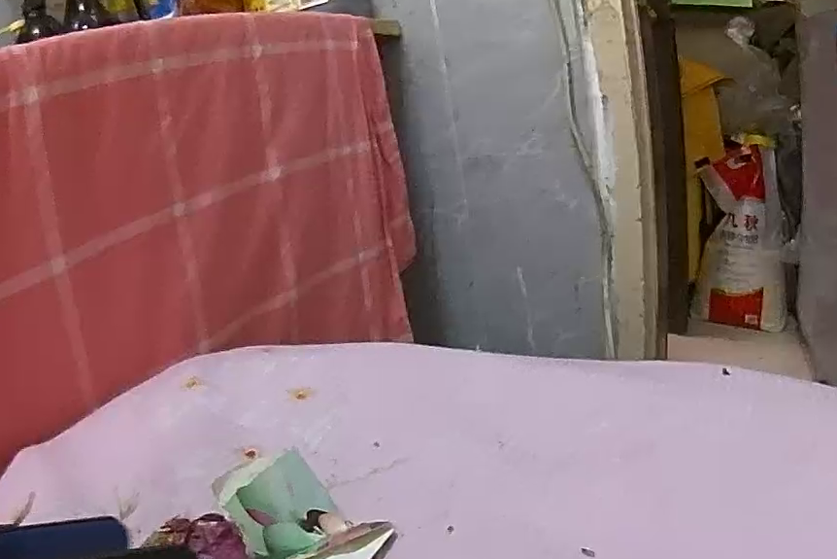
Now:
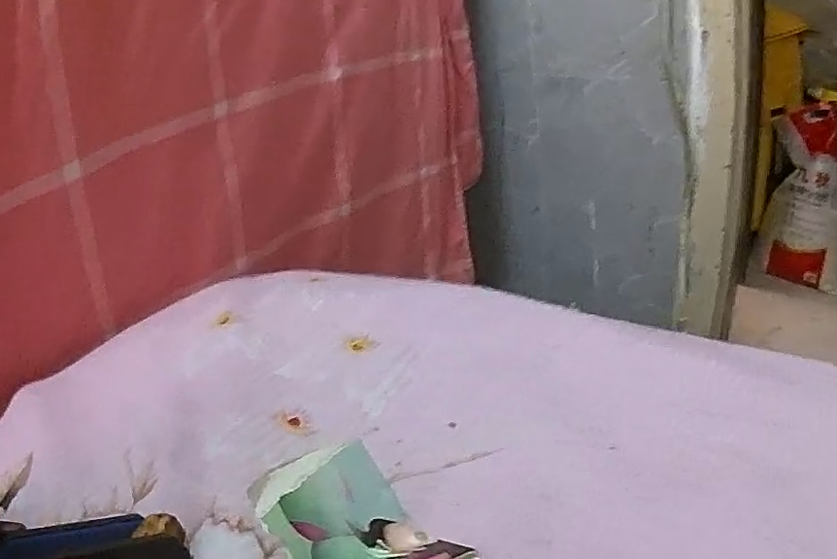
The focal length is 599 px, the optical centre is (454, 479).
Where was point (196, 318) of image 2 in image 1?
[168, 385]
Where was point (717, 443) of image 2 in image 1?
[590, 430]
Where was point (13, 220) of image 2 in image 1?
[10, 305]
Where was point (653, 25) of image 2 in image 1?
[559, 98]
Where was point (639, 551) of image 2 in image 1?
[519, 509]
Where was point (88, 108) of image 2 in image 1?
[70, 209]
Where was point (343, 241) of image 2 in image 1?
[293, 323]
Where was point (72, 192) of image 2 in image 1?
[59, 282]
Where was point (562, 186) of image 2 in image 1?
[491, 258]
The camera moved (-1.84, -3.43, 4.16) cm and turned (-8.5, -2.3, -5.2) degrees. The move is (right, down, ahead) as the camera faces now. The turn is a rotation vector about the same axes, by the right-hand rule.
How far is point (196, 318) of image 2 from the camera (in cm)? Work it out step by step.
Match in image 1: (168, 385)
Lens distortion: too large to triangulate
Estimated depth ~ 25.3 cm
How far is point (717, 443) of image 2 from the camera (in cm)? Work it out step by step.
Match in image 1: (590, 430)
Lens distortion: too large to triangulate
Estimated depth ~ 17.2 cm
